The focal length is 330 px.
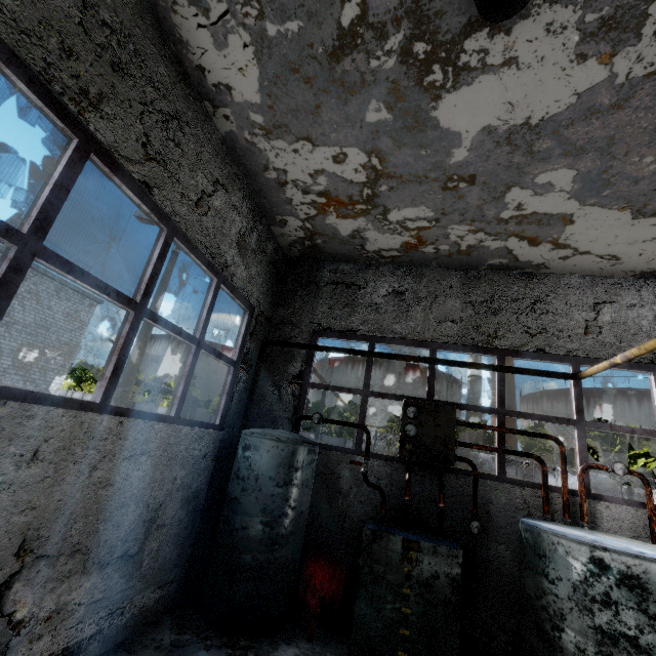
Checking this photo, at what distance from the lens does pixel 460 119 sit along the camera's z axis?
424 cm

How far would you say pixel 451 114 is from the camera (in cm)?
420

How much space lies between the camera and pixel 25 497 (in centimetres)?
286

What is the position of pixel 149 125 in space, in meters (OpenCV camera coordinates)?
(-2.05, -2.32, 3.76)

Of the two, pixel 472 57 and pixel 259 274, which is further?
pixel 259 274

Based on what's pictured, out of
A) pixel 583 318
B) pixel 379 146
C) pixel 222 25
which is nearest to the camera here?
pixel 222 25

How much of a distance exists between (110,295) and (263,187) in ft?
11.7

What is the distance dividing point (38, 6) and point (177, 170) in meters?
1.77

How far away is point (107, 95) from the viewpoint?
3.24 metres

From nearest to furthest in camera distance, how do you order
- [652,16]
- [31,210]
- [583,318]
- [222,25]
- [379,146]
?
[31,210]
[652,16]
[222,25]
[379,146]
[583,318]

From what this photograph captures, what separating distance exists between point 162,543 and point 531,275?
8.29 meters

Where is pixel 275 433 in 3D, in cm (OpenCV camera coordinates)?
(-89, 178, 555)

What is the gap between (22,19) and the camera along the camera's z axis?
8.24 feet

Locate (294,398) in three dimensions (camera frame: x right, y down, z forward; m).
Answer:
(-0.71, 1.50, 7.02)

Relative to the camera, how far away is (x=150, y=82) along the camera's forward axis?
372 centimetres

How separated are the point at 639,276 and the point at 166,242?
867 cm

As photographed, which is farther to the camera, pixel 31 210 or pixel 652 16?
pixel 652 16

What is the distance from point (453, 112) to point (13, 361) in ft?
102

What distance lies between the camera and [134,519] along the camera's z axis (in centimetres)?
412

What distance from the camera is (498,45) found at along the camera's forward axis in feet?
11.3

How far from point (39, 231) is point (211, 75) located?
3006 mm

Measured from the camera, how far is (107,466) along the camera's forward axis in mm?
3652

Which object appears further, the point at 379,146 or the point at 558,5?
the point at 379,146
